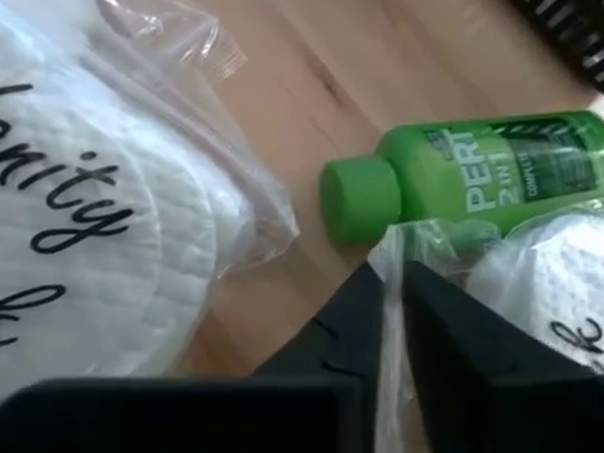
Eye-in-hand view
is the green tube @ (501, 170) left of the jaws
no
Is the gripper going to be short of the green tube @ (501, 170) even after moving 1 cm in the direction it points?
yes
